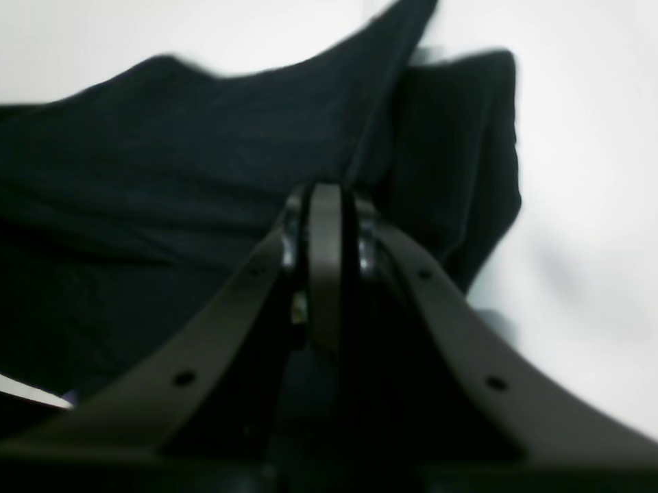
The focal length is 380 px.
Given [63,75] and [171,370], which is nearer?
[171,370]

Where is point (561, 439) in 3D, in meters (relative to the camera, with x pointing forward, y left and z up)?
(0.046, -0.029, -0.024)

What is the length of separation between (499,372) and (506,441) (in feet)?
0.042

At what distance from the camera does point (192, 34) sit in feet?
0.746

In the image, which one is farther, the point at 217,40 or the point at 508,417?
the point at 217,40

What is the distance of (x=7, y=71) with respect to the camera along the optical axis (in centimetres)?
25.3

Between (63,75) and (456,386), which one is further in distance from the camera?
(63,75)

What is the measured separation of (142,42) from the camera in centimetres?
23.4

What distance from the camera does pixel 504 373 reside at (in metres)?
0.058

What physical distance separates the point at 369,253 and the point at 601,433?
0.058 meters

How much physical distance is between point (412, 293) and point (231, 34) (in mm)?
212

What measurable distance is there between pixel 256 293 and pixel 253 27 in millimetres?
199

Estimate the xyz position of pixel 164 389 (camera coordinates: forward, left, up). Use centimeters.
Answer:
(5.5, 2.4, -2.1)

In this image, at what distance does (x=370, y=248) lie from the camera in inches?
3.74

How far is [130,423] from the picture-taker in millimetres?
49

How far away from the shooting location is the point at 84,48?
0.793 ft

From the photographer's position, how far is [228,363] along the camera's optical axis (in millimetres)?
61
